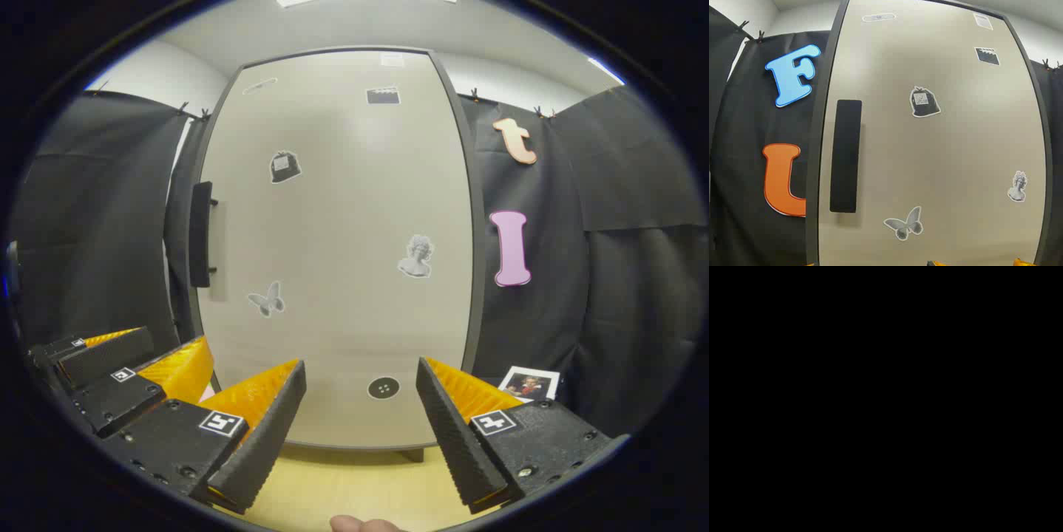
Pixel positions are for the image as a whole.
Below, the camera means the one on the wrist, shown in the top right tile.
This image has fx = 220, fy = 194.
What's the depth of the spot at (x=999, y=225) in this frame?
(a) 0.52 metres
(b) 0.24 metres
b
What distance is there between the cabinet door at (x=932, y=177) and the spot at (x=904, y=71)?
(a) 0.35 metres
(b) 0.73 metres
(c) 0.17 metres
c
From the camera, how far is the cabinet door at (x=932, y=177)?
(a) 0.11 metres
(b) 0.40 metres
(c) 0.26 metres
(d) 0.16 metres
c
